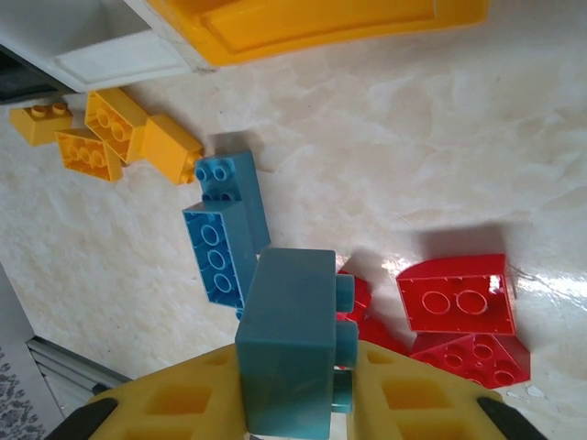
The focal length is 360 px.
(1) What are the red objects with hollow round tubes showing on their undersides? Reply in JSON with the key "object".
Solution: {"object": "toy building bricks"}
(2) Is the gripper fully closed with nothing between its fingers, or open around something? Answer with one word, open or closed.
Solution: open
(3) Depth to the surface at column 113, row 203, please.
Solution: about 32.6 cm
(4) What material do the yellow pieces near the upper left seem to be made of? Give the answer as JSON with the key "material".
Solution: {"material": "plastic"}
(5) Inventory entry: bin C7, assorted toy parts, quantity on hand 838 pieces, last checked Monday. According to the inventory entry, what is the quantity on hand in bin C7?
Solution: 838 pieces
